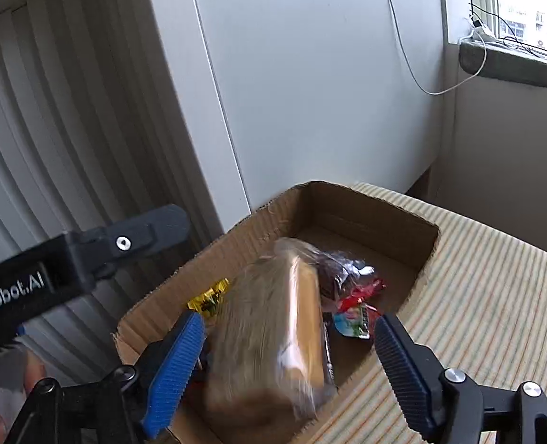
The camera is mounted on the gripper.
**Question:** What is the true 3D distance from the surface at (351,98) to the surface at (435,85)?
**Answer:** Approx. 35.2 centimetres.

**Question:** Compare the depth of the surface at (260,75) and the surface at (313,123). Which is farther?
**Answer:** The surface at (313,123).

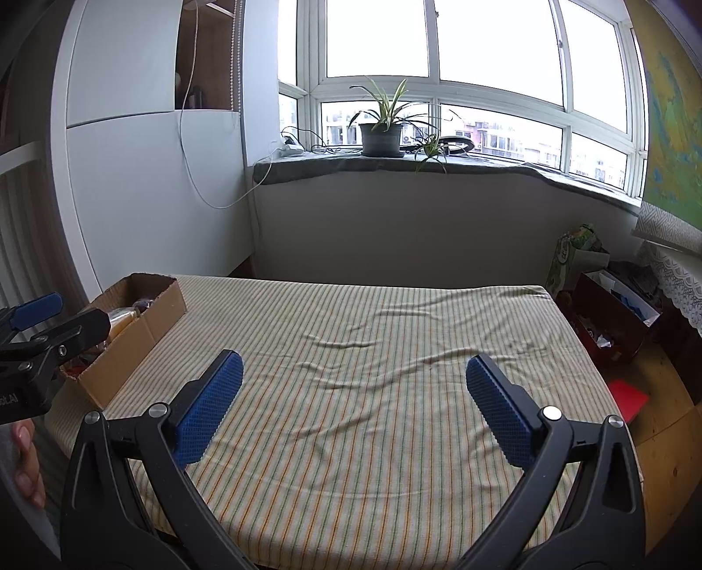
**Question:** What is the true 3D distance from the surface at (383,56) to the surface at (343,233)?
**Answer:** Approx. 115.9 centimetres.

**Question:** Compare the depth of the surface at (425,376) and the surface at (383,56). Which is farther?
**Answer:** The surface at (383,56).

